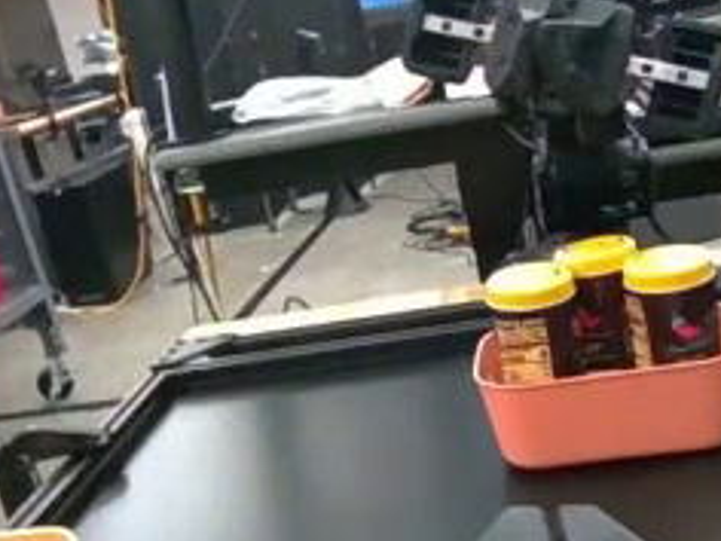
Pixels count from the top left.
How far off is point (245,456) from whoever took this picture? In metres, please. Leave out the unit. 0.7
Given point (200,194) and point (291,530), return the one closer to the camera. point (291,530)
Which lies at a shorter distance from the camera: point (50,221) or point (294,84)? point (294,84)
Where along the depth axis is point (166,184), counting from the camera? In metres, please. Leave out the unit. 1.2
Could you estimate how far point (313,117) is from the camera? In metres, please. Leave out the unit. 1.2
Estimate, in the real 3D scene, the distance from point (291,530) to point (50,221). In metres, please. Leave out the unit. 3.9
